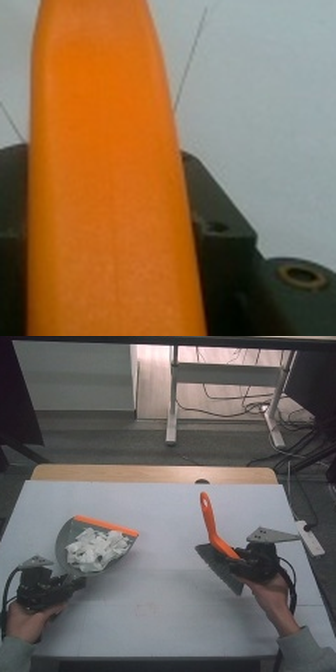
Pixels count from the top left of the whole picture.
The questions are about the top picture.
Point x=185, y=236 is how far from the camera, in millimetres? 79
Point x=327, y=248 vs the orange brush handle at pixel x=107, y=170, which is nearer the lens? orange brush handle at pixel x=107, y=170
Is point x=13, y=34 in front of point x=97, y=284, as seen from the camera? no
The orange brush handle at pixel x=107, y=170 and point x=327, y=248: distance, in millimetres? 156
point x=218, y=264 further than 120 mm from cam no
